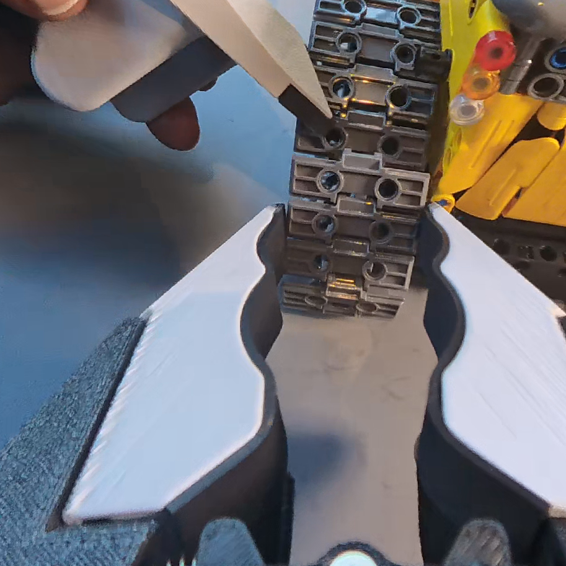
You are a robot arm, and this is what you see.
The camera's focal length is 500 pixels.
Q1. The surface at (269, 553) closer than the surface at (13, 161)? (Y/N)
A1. Y

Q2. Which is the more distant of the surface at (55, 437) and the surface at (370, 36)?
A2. the surface at (370, 36)

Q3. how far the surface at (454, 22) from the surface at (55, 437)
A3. approximately 12 cm

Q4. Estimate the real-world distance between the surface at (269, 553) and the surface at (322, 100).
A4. approximately 13 cm

